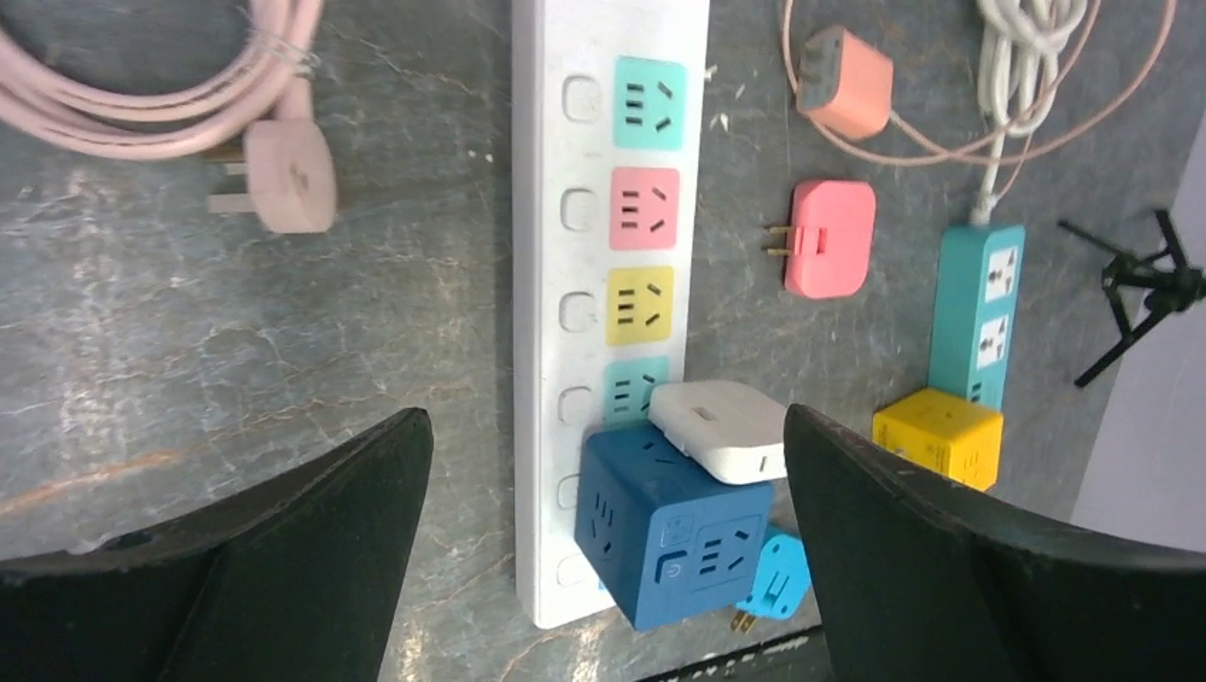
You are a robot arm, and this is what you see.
Give your best guess for how wide the blue cube @ (671, 526) is. Measure in cm. Number only.
7.8
Between the blue cube @ (671, 526) and the yellow cube @ (940, 429), which is nearer the lens?
blue cube
What's the distance from my viewpoint to the white power strip (cm)? Number only.
23.6
Find the depth of the white plug @ (286, 166). Measure in cm. Number only.
18.7
